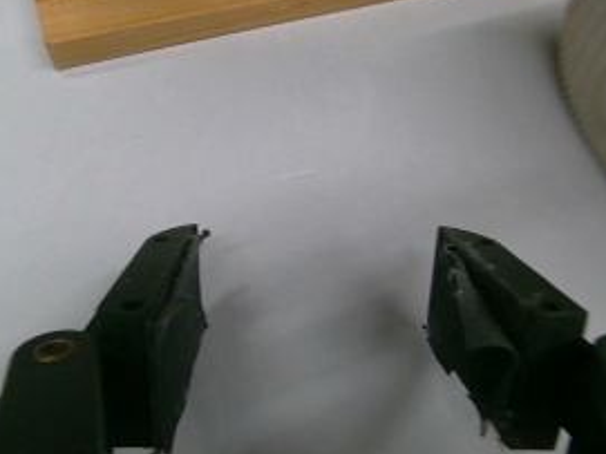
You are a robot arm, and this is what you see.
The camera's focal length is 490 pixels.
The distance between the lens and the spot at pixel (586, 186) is 14.4 cm.
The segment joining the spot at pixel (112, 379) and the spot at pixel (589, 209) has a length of 13.2 cm.
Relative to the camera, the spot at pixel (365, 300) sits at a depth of 11.6 cm.
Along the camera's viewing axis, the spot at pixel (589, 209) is 13.9 cm out.
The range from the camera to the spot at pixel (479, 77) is 16.2 cm.
